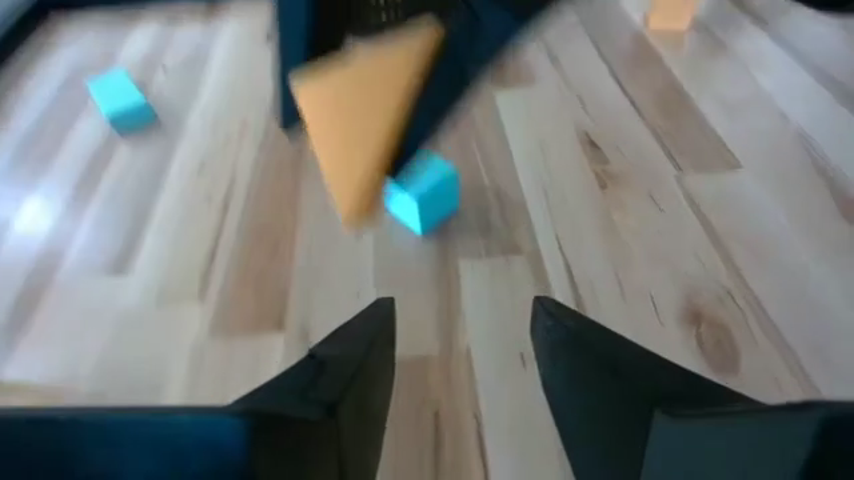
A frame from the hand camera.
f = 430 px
How should I move — left/right, up/down — so the gripper aims at the orange block at (356, 87) in centimetres? A rough figure will do. Just the number. Positive means right and up. [-3, 6]
tcp to the teal cube at (422, 192) along the approach axis, how far
[centimetres] A rough figure will do. Just the number. 12
How much does the wrist need to advance for the fingertips to be even with the orange block at (356, 87) in centimetres? A rough figure will do. Just the number. 2
Where's the teal cube at (422, 192) relative to the claw, left or right? left
